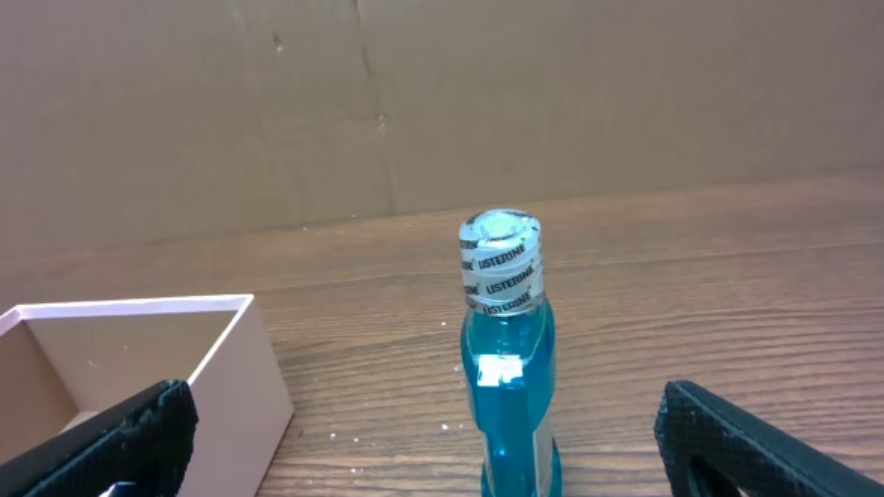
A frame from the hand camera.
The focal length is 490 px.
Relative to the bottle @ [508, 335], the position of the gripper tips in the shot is lower.
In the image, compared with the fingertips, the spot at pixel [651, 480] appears lower.
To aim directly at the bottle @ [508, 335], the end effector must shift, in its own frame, down.
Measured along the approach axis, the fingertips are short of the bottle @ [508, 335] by 8.4 cm.
